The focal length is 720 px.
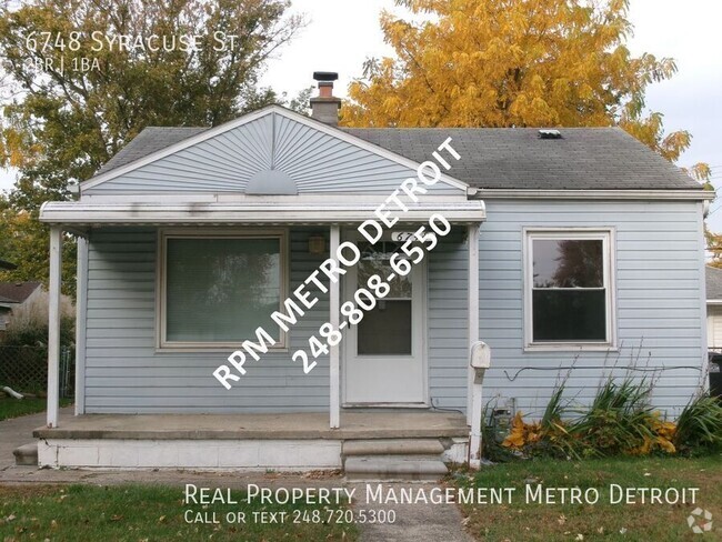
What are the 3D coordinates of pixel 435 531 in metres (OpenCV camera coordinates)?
(0.56, 1.94, 5.38)

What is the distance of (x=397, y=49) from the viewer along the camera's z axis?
18953mm

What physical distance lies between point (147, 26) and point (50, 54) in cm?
333

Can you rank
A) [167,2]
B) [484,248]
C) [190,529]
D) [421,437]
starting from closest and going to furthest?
[190,529], [421,437], [484,248], [167,2]

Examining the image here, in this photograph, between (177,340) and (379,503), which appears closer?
(379,503)

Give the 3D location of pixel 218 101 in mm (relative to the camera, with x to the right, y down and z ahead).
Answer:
(-4451, -5282, 22531)

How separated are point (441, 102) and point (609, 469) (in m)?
12.7

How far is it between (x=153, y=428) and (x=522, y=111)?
12271 mm

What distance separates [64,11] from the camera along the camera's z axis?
21.2m

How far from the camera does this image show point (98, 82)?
824 inches

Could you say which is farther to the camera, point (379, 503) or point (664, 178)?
point (664, 178)

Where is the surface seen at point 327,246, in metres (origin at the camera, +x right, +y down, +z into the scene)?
(-0.40, -0.30, 8.57)

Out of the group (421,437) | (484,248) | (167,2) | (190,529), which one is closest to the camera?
(190,529)

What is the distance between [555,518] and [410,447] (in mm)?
1951

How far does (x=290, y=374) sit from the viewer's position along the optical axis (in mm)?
8516

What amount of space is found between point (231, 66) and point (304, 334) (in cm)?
1660

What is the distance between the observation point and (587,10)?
57.7 feet

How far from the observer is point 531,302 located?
28.6 ft

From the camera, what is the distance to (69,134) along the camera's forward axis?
20.1 m

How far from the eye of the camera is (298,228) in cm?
859

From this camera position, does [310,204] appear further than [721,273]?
No

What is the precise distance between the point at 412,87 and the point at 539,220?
34.7 feet

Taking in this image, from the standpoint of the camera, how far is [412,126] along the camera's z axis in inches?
711
